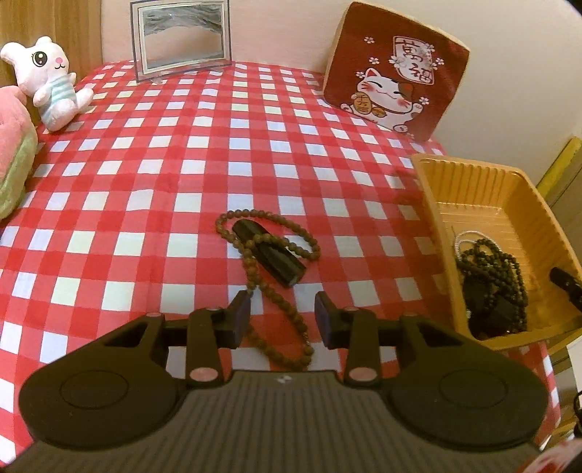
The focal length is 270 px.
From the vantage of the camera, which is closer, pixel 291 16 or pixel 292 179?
pixel 292 179

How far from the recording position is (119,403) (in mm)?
43

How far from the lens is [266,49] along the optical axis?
0.541 metres

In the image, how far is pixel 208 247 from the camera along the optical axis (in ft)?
0.764

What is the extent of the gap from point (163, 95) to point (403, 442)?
50.5cm

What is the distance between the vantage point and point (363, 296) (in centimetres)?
23.2

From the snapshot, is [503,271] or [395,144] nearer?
[503,271]

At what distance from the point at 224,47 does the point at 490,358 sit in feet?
2.052

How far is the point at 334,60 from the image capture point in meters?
0.406

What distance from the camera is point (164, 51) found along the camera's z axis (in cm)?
39.9

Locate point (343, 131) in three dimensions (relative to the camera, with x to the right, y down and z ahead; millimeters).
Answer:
(97, -159, 411)

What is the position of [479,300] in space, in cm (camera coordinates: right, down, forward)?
(18.9, 6.8, 20.5)

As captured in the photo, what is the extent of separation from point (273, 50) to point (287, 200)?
1.550ft

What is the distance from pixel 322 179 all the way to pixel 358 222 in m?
0.071

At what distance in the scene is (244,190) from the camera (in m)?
0.286

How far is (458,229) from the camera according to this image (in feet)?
1.004

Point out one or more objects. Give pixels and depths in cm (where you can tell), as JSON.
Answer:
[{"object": "brown bead necklace", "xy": [252, 272]}, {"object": "pink plush", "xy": [11, 151]}, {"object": "red lucky-cat cushion", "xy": [396, 68], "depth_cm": 37.9}, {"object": "white plush rabbit", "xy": [48, 80]}, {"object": "yellow plastic tray", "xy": [483, 189], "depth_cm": 32.2}]

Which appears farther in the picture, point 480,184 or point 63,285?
point 480,184
